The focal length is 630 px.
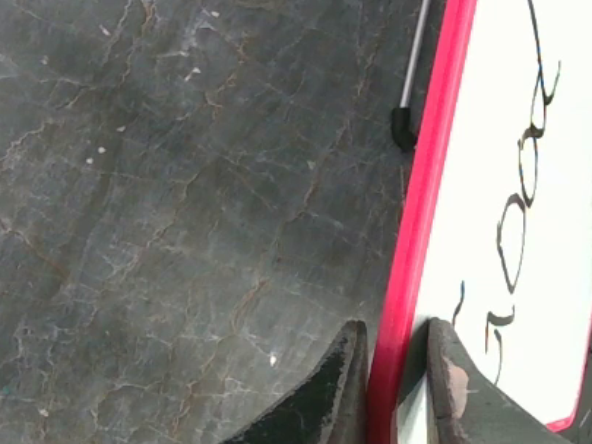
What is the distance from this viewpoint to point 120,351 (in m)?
0.313

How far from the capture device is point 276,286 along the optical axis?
0.339 metres

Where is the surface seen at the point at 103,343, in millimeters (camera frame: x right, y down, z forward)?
(-88, 57, 310)

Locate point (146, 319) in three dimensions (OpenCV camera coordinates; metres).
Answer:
(-0.070, 0.047, 0.317)

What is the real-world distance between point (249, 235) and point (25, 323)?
108mm

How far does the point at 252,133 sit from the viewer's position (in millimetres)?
339

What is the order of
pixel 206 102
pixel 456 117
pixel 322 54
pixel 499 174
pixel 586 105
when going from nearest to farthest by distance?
1. pixel 456 117
2. pixel 499 174
3. pixel 586 105
4. pixel 206 102
5. pixel 322 54

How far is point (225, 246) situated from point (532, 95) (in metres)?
0.186

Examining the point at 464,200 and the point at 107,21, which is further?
the point at 107,21

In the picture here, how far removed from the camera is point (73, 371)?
12.03 inches

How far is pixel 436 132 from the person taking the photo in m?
0.137

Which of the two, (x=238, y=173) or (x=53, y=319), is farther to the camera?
(x=238, y=173)

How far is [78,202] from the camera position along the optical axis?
311 millimetres

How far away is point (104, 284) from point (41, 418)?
65 millimetres

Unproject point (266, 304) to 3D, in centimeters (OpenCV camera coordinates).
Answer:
(-1.4, 4.3, 33.7)

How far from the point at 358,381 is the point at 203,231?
22.8cm

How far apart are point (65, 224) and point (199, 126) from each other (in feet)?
0.256

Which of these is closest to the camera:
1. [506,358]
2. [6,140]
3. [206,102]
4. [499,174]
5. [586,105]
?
[499,174]

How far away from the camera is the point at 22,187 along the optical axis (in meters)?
0.304

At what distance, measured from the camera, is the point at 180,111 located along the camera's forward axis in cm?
32.8

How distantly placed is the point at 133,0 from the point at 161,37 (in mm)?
20

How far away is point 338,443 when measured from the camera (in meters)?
0.083

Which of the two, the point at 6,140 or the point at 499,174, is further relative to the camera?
the point at 6,140
